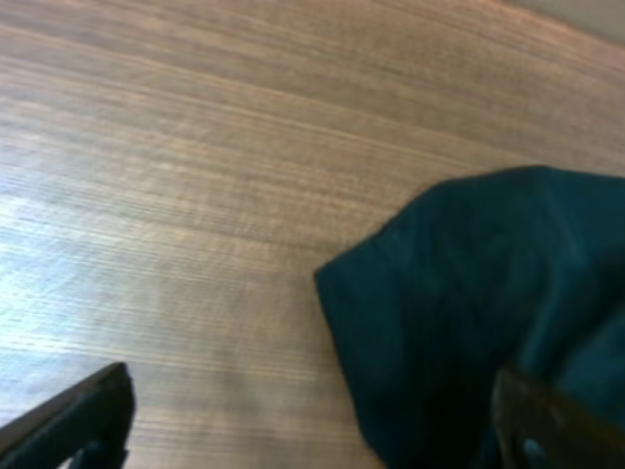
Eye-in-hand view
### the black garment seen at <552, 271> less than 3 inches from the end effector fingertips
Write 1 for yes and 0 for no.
0

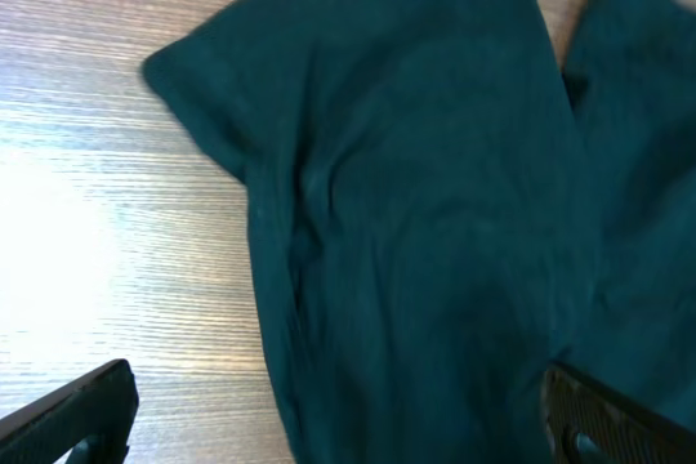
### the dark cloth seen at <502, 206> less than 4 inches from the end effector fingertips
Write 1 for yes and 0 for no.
0

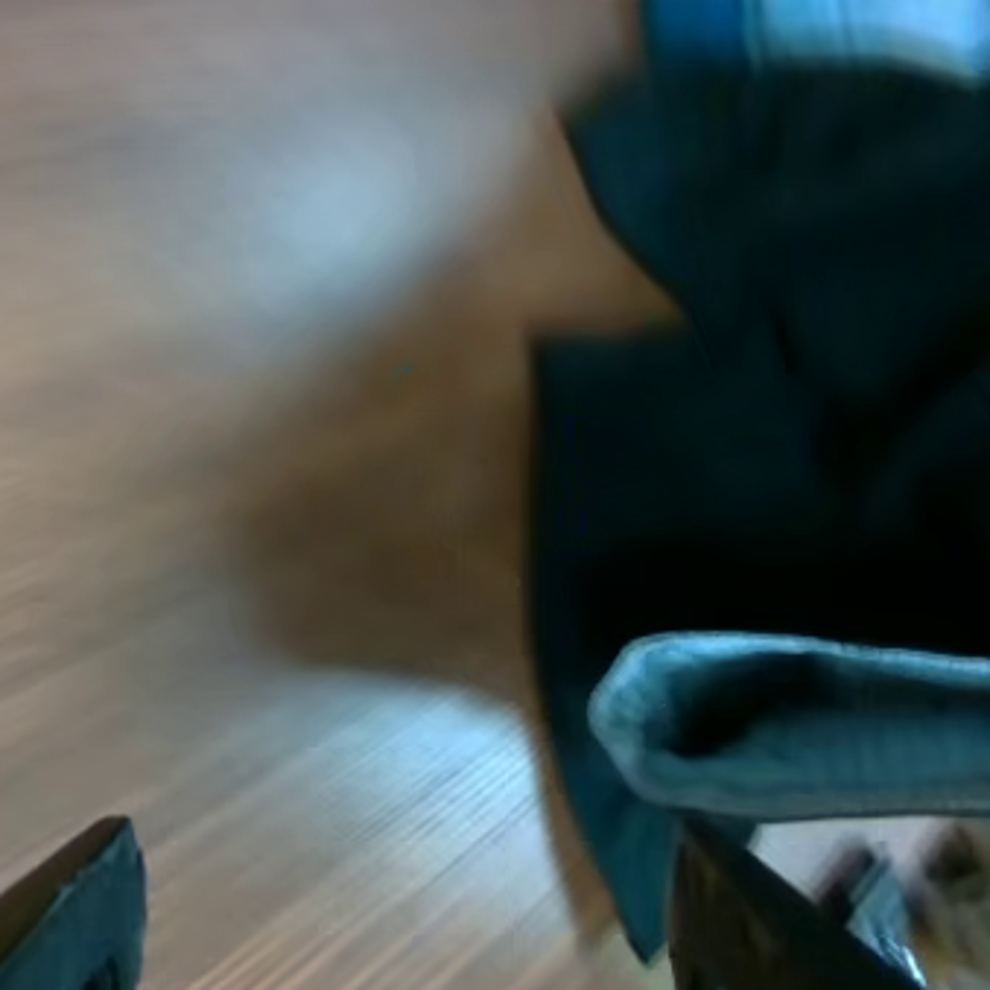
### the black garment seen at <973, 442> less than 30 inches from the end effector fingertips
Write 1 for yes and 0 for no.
1

